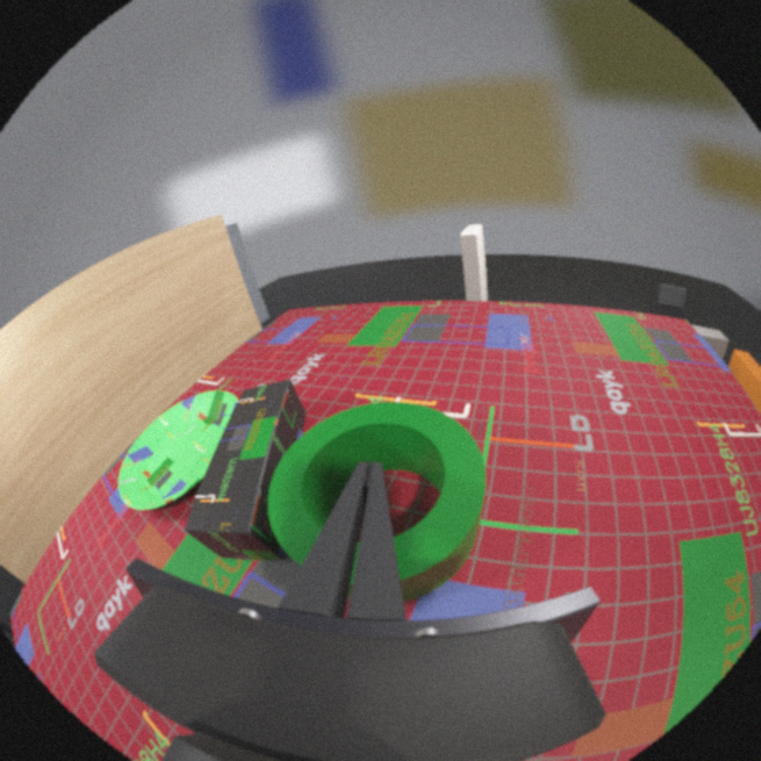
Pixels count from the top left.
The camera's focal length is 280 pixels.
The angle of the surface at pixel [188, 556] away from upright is 90°.
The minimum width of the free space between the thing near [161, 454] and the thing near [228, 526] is 0.7 cm.
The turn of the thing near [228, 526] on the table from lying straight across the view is 86°.
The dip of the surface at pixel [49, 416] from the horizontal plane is 90°.
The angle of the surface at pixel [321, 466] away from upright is 0°.
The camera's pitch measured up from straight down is 56°.
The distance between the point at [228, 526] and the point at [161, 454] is 20.9 cm.
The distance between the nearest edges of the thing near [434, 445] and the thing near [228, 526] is 1.1 cm.
